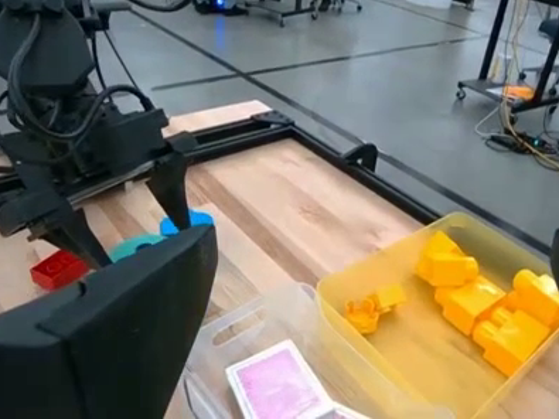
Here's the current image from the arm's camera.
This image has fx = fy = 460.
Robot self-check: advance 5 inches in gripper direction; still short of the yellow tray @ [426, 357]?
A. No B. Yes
B.
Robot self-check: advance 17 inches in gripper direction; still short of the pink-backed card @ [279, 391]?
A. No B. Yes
A.
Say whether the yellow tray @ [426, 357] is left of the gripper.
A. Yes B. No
B.
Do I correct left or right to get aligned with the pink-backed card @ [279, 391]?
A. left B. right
A.
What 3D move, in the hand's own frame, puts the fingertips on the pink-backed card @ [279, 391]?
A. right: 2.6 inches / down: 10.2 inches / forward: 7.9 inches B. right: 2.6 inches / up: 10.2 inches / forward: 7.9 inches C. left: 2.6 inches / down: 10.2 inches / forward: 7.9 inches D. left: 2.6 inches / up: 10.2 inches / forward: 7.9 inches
C.
